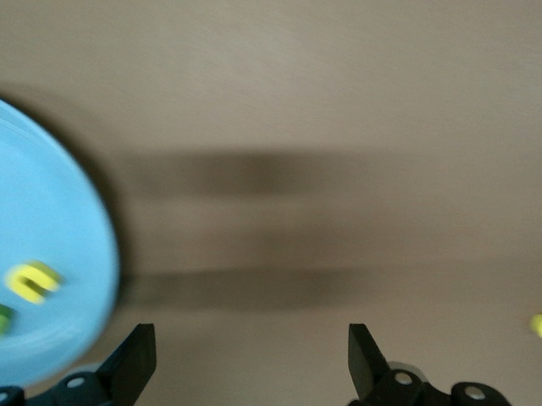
pre-approach fingertip alignment for the blue plate at <55, 223> (centimeters; count right and down as positive) ... (-12.8, -4.8)
forward reach from the jaw tips to the blue plate at <55, 223> (centimeters) ... 4.6
